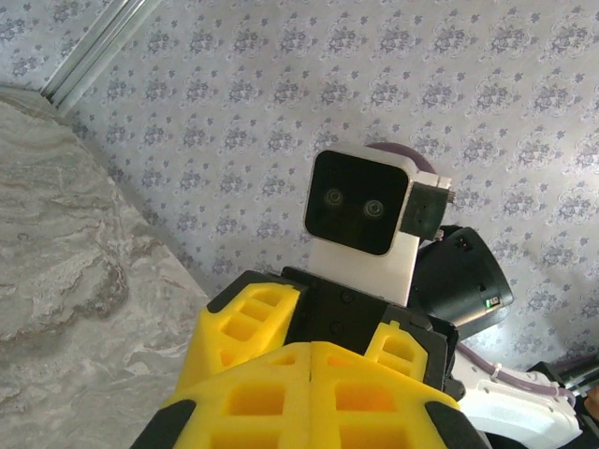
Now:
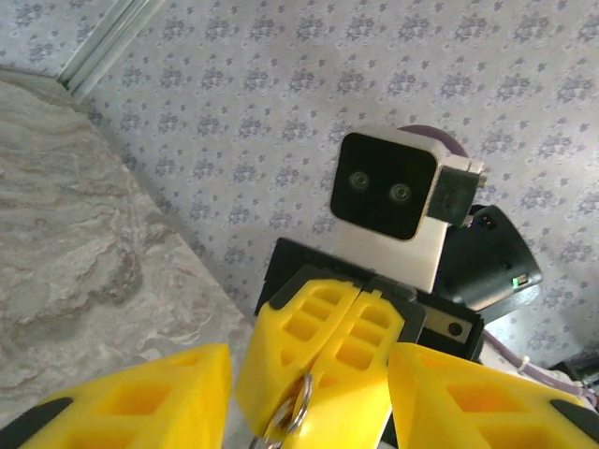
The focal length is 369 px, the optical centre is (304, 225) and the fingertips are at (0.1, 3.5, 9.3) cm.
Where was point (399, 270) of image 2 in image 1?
[374, 285]
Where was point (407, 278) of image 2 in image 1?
[383, 293]
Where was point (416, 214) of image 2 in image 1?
[389, 230]
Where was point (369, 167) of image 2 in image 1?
[342, 184]
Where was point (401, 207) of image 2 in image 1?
[376, 222]
